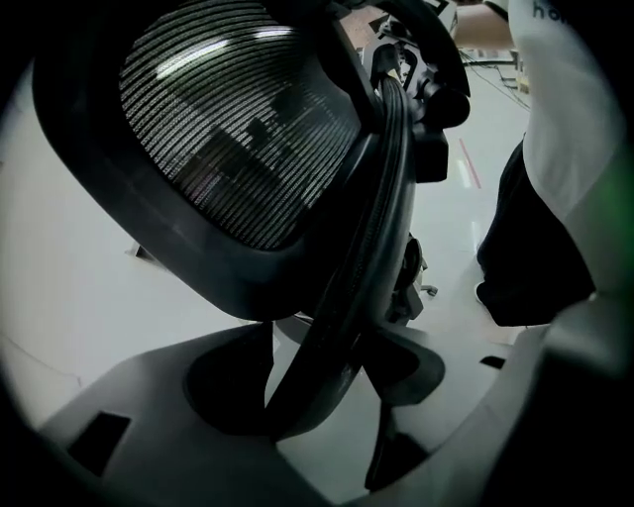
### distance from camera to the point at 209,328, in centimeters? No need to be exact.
72 cm

